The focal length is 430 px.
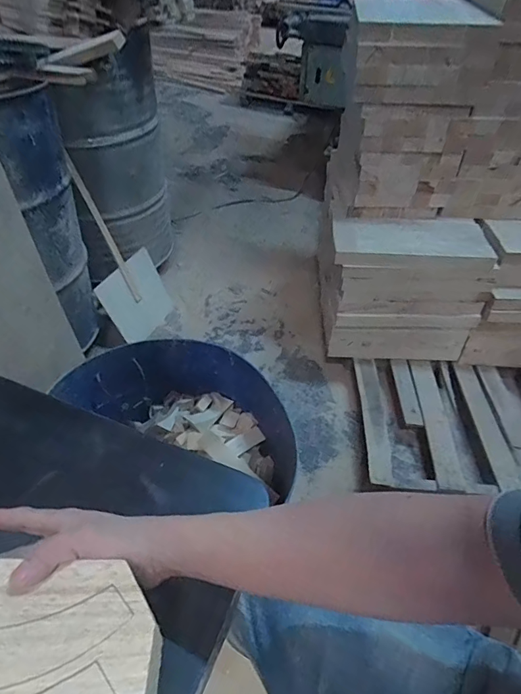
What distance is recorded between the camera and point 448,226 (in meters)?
1.43

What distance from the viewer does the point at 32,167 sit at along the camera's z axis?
1.15 meters

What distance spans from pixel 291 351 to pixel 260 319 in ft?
0.78

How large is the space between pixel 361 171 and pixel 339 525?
1.32m

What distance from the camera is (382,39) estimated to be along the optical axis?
3.463 feet

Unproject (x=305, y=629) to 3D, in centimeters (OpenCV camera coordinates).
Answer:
(4.1, 25.7, 39.1)

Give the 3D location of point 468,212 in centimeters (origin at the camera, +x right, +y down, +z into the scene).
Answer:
(71.0, -45.8, 147.1)

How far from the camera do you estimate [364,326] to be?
1.52m

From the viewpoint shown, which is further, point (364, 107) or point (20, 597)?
point (364, 107)

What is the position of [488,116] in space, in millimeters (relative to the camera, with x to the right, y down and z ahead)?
(626, -633, 1186)

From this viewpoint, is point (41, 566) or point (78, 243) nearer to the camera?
point (41, 566)

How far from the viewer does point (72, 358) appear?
127.0 centimetres

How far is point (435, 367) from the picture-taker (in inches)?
63.80

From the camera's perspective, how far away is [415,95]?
1.19m

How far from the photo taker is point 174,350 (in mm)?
1175

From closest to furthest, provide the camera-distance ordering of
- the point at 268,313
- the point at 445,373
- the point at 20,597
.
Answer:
the point at 20,597 → the point at 445,373 → the point at 268,313

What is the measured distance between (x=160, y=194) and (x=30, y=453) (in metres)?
1.82

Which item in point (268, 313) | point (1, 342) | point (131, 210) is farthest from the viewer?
point (268, 313)

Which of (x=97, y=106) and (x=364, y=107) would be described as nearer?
(x=364, y=107)

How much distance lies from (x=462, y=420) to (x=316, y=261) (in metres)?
1.00

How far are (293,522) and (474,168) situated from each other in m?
1.39

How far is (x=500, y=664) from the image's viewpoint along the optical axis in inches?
13.16

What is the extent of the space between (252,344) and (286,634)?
1.49 meters
